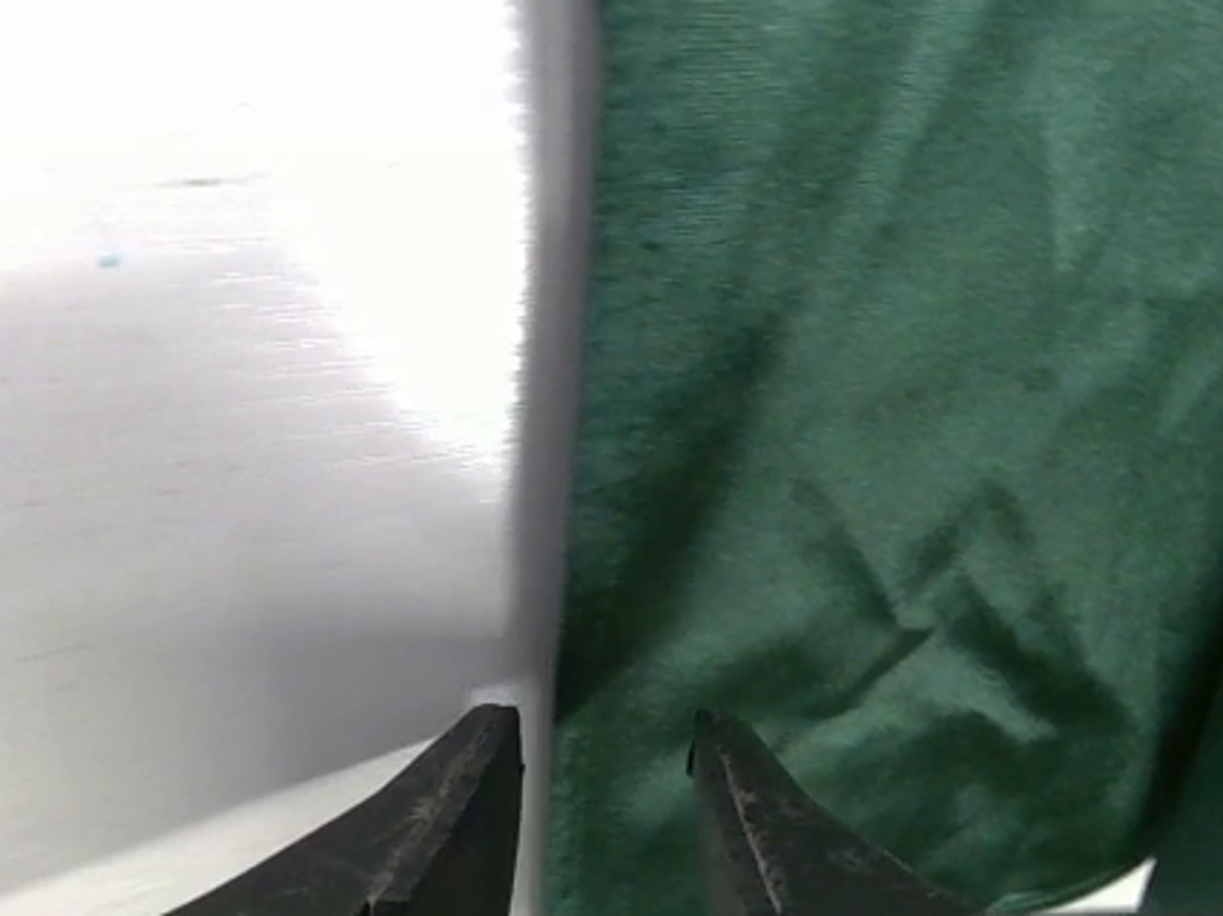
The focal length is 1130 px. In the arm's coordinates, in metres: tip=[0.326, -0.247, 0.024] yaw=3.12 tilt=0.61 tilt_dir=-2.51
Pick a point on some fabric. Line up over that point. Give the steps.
Fabric: at (994, 202)
Going straight down, the gripper lands at: (572, 693)
Gap right in the picture ≈ 0.067 m
Gap up in the picture ≈ 0.059 m
Picture right, in the arm's axes = (cos(yaw), sin(yaw)) = (cos(3.12), sin(3.12)) = (-1.000, 0.022)
Picture up, in the arm's axes = (-sin(yaw), cos(yaw)) = (-0.022, -1.000)
Move = gap right × picture right + gap up × picture up = 0.067 × (-1.000, 0.022) + 0.059 × (-0.022, -1.000) = (-0.068, -0.058) m
Target = tip + move = (0.326, -0.247) + (-0.068, -0.058) = (0.258, -0.305) m
Length of the move = √((-0.068)² + (-0.058)²) = 0.089 m
Lined up already (within 0.02 m)? 0.089 ≥ 0.02, so no
